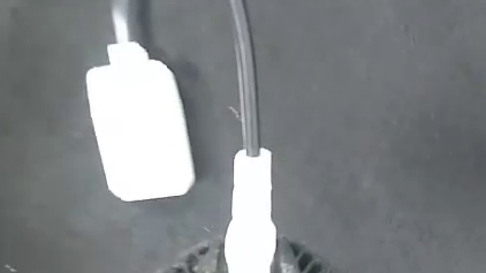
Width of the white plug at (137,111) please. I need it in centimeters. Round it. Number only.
3

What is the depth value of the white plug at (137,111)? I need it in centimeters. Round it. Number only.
20

